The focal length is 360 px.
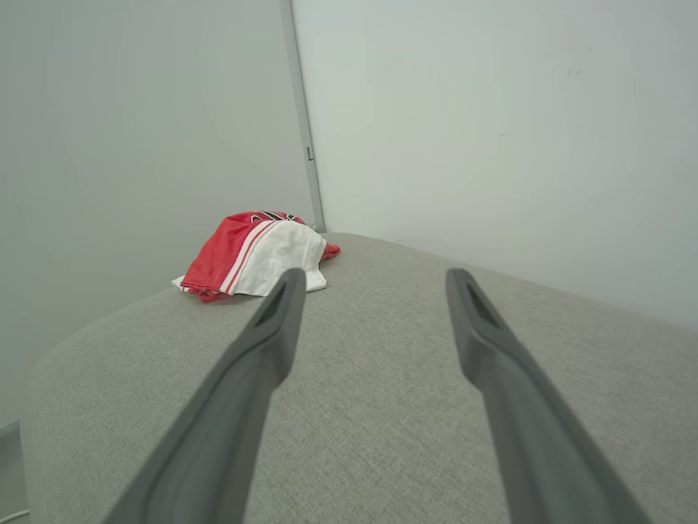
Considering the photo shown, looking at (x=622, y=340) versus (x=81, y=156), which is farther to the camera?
(x=81, y=156)

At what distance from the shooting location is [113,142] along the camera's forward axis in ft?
2.259

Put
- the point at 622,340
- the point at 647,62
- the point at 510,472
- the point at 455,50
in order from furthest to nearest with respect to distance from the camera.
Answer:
the point at 455,50, the point at 647,62, the point at 622,340, the point at 510,472

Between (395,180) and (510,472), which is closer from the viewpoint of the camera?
(510,472)

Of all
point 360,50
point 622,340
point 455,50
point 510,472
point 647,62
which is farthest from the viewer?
point 360,50

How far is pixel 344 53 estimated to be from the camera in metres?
0.778

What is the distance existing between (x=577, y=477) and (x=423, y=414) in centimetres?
22.5

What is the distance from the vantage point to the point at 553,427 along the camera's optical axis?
0.059 metres

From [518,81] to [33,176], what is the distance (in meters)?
0.834

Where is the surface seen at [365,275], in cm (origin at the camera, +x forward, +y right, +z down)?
(48.4, 2.2, 1.8)

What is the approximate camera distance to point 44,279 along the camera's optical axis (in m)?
0.674

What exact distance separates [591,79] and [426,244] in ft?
1.387

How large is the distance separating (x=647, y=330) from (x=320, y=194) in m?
0.843

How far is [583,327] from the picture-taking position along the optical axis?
340 millimetres

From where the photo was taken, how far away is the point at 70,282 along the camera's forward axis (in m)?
0.701

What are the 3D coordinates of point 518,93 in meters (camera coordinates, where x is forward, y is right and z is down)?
(0.537, 0.269, -0.268)

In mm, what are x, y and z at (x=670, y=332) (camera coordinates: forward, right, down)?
(325, 319, 70)

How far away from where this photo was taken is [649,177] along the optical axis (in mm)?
444

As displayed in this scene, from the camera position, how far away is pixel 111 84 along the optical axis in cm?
66.3

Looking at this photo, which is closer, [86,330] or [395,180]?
[86,330]

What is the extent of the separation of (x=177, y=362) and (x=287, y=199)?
661 mm

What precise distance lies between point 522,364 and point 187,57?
0.875m

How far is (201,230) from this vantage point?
839 millimetres
